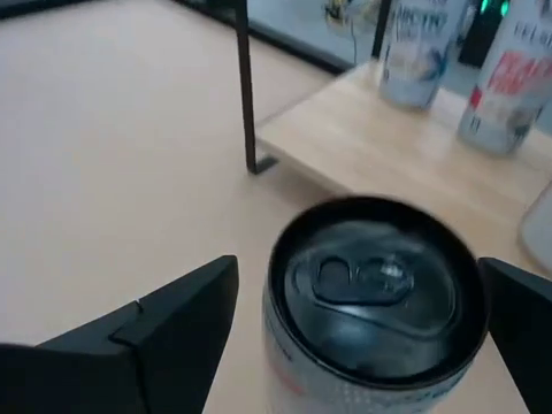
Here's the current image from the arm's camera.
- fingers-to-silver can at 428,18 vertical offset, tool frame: up: 9.3 cm
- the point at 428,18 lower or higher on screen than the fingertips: higher
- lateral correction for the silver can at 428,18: right
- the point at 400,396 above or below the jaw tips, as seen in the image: below
